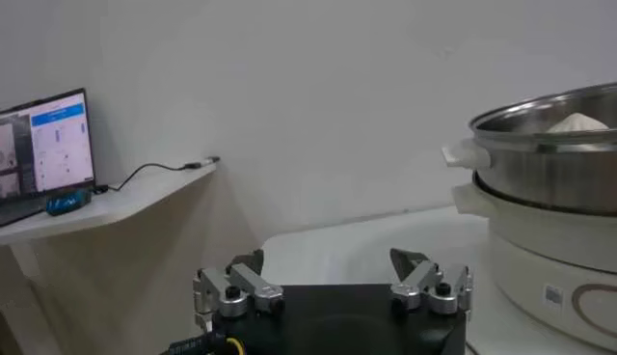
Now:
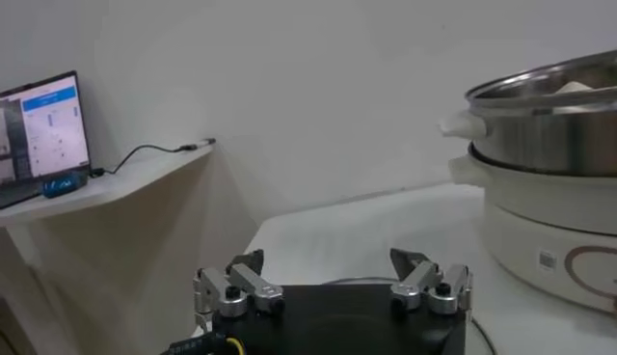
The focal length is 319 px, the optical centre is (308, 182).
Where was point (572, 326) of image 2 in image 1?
out of view
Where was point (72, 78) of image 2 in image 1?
[81, 95]
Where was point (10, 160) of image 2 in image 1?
[15, 174]
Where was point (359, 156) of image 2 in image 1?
[362, 177]
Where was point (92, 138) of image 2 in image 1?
[97, 154]
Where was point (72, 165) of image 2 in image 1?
[77, 180]
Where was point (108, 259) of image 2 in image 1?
[108, 274]
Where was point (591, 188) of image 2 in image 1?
[597, 226]
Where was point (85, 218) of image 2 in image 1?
[87, 233]
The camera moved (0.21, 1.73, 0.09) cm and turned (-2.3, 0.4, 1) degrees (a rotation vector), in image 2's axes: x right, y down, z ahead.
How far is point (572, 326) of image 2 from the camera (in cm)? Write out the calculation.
In image 1: out of view, so can't triangulate
Depth: about 29.9 cm
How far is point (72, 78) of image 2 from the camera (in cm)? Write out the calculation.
In image 1: (81, 95)
Lens distortion: small
Corrected for the turn = (81, 95) rotated by (2.3, -0.4, -1) degrees = (73, 85)
Disparity in y = 85 - 78 = 7 px, too small to triangulate
Depth: about 76.7 cm
